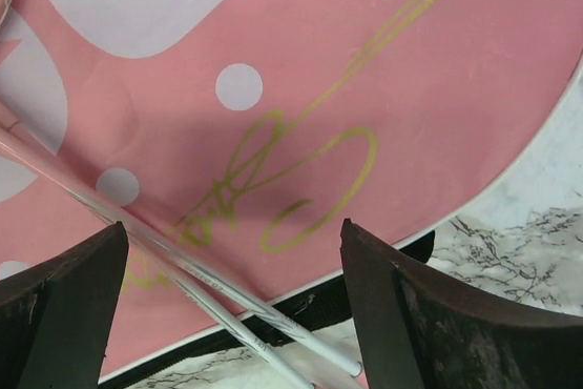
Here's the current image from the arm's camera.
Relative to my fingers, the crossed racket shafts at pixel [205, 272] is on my left.
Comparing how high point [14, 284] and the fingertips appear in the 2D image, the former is lower.
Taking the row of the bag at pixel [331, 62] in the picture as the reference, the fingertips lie below it.
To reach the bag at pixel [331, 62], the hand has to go right.
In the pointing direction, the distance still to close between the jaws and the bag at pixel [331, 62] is 6 centimeters.
